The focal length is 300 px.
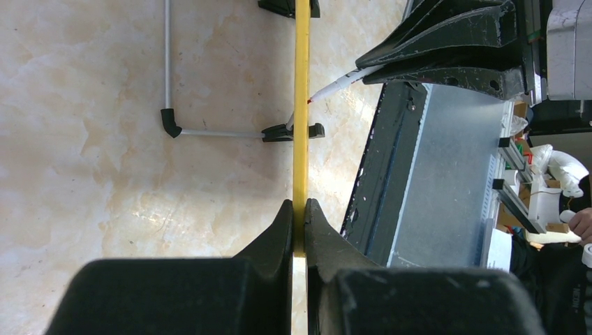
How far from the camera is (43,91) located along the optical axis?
0.21 m

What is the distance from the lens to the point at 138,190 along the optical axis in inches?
9.90

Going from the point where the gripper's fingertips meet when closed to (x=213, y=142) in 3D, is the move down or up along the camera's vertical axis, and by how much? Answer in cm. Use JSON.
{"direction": "up", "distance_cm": 4.4}

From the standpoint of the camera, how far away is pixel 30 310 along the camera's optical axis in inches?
8.16

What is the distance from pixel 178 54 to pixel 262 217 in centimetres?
18.2

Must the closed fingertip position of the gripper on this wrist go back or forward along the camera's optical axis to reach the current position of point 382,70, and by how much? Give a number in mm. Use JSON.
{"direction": "forward", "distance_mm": 103}

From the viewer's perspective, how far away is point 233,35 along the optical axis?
309mm

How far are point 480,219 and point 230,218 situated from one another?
2.260ft

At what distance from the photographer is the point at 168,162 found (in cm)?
26.7

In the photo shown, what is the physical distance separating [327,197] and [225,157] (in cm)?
15.4

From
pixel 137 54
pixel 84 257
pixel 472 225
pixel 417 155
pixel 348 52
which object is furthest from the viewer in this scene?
pixel 472 225

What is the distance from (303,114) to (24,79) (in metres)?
0.21

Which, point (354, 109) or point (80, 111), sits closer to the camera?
point (80, 111)

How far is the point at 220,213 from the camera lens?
0.30 m

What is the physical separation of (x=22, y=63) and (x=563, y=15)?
1.033 ft

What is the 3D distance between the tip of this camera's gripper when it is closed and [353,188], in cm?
29.6

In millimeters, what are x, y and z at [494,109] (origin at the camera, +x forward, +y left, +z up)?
(828, -536, 162)

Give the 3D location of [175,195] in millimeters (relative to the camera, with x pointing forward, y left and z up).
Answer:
(271, 113, -25)

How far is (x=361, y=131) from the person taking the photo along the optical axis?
447mm

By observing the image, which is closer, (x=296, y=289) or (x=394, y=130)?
(x=296, y=289)

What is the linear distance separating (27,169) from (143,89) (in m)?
0.10

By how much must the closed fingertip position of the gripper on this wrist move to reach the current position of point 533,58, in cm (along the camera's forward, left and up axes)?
(2.7, -13.8, 8.4)

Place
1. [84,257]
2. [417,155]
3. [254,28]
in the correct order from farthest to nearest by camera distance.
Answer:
[417,155]
[254,28]
[84,257]

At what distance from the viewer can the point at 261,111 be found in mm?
331

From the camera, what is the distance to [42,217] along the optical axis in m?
0.21

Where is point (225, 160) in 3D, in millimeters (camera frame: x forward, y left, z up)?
(303, 76, 7)
